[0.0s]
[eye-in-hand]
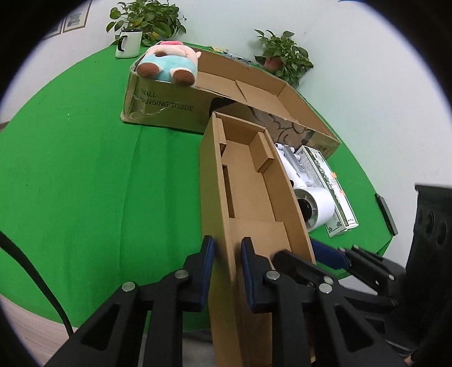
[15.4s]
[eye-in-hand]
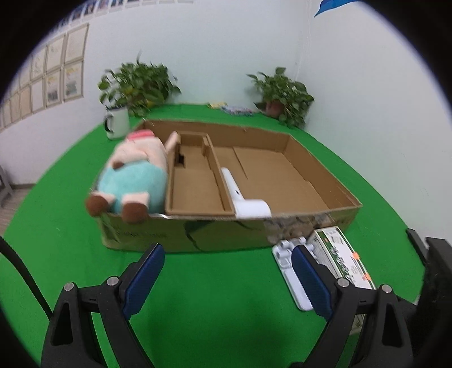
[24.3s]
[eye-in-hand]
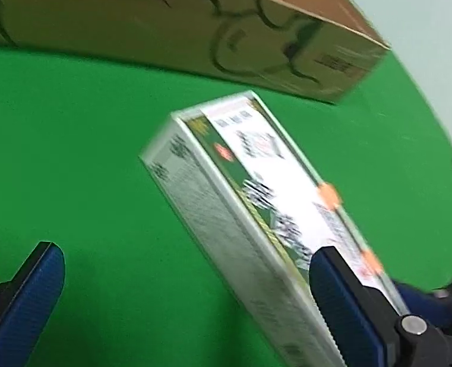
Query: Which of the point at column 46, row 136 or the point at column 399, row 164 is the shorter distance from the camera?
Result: the point at column 46, row 136
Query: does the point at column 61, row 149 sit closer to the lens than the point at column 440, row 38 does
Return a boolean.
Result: true
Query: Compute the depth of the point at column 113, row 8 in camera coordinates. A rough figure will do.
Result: about 6 in
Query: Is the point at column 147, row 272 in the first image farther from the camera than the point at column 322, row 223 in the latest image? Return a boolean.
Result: false
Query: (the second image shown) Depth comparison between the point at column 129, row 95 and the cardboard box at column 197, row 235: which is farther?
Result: the point at column 129, row 95
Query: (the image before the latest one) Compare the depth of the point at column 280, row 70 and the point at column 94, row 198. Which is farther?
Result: the point at column 280, row 70
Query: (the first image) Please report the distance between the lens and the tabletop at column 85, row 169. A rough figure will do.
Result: about 6 in
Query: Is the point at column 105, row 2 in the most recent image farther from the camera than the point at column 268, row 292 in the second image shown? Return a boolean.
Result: false
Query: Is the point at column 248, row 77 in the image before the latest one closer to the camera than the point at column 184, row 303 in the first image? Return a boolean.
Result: false
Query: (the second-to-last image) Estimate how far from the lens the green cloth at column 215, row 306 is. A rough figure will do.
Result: about 7 in
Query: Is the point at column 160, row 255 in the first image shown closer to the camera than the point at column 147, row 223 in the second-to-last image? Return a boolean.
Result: true
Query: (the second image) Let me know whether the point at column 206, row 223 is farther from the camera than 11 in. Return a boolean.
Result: false
